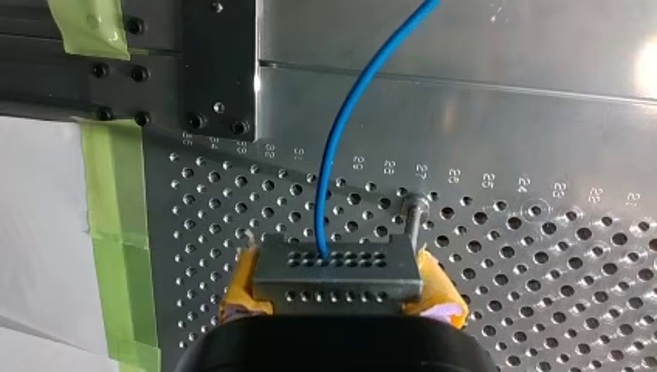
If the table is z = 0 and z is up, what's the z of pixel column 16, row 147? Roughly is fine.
approximately 0 mm
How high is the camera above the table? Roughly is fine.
approximately 284 mm
